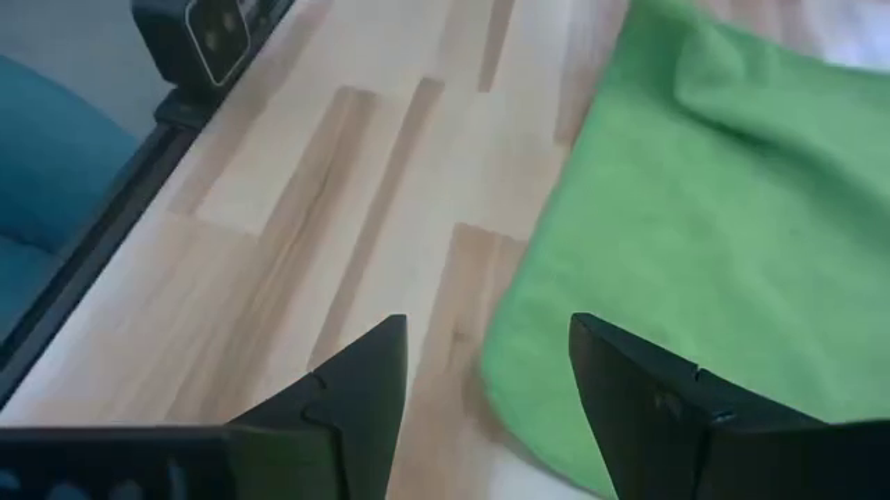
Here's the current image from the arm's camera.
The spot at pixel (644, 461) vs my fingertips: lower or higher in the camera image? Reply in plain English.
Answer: The spot at pixel (644, 461) is lower in the camera image.
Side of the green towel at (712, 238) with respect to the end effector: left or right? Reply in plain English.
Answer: Right, that's it.
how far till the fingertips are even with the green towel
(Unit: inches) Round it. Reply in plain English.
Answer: Still 5 inches.
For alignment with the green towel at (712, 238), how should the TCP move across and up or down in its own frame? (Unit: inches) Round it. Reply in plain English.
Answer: The gripper should go 5 inches right and 1 inch down.
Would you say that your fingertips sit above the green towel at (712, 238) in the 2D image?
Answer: No.
